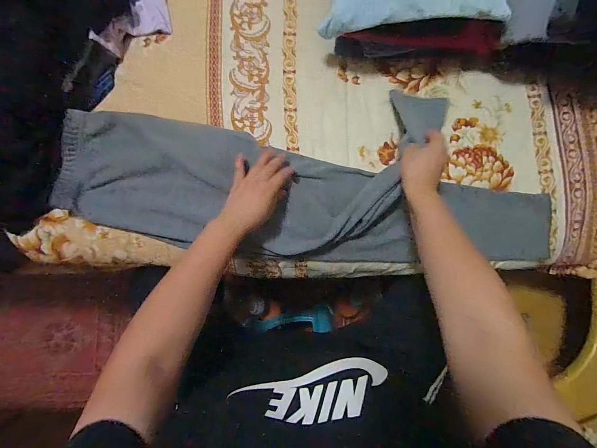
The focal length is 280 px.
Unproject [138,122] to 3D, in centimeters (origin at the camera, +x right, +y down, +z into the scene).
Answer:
(-27.9, -17.7, 49.2)

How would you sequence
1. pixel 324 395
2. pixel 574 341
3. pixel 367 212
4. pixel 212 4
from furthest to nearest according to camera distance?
pixel 574 341 → pixel 212 4 → pixel 367 212 → pixel 324 395

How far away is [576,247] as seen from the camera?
1.758 ft

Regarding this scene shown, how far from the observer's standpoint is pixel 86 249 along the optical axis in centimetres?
50.8

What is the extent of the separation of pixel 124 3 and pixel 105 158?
30.2 centimetres

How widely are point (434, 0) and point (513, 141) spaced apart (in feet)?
0.955

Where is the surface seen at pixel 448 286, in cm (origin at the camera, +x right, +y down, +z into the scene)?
(17.7, 7.4, 33.3)

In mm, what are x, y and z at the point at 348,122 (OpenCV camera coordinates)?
(97, -195, 544)

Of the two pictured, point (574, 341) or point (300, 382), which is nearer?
point (300, 382)

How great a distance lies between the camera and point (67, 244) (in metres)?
0.505

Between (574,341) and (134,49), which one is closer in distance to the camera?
(134,49)

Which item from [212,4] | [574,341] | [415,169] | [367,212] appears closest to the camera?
[415,169]

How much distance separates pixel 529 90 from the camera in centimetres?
54.2

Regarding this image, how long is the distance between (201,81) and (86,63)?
7.81 inches

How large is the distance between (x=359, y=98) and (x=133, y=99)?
425 mm

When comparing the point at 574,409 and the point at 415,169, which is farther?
the point at 574,409

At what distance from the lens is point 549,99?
538 mm

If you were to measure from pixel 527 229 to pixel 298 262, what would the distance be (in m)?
0.423

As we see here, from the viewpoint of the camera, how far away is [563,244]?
524 mm

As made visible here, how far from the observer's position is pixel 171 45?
0.542m

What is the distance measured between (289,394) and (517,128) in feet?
1.975

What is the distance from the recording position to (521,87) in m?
0.541

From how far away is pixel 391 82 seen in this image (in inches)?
21.69
